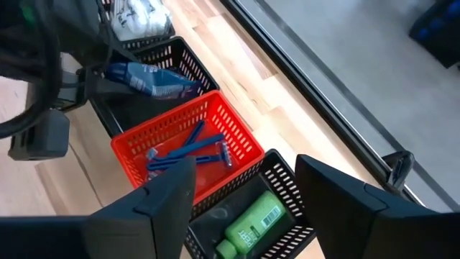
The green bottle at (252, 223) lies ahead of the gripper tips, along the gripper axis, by 13.3 centimetres.
